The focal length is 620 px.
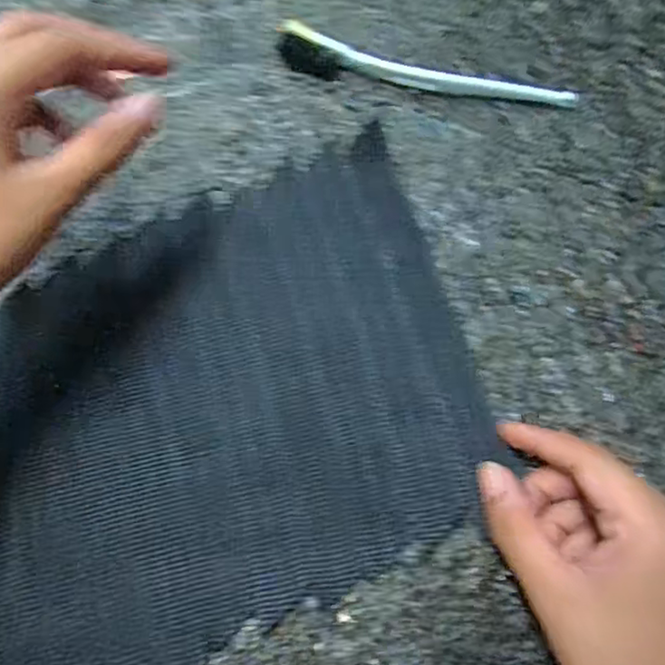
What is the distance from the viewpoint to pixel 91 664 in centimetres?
26.7

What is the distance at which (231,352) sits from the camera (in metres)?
0.308

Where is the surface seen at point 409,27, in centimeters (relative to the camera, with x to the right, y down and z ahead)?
(4.8, -18.7, 38.0)

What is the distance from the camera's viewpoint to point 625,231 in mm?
330

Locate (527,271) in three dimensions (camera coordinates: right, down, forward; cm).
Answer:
(10.2, -3.2, 32.5)

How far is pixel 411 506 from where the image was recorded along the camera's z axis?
0.285 meters

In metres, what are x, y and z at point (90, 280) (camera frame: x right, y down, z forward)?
(-0.128, -0.027, 0.326)

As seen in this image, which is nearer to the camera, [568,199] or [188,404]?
[188,404]

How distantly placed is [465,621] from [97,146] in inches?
9.78

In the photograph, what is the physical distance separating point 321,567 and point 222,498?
0.181ft

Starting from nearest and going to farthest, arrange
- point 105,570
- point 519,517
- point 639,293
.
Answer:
point 519,517, point 105,570, point 639,293

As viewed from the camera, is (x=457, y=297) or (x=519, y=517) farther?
(x=457, y=297)

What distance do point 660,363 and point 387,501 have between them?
0.497 ft

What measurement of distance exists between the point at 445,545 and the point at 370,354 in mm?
95

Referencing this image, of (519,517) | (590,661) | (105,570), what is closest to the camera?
(590,661)

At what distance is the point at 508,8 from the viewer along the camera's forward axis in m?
0.385

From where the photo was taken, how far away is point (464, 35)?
14.80 inches

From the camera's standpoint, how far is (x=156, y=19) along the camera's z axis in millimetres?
386

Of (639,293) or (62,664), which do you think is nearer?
(62,664)

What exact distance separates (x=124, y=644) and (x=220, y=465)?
3.37 inches

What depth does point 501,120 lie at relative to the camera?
357mm

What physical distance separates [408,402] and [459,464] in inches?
1.47

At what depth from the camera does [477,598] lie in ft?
0.896
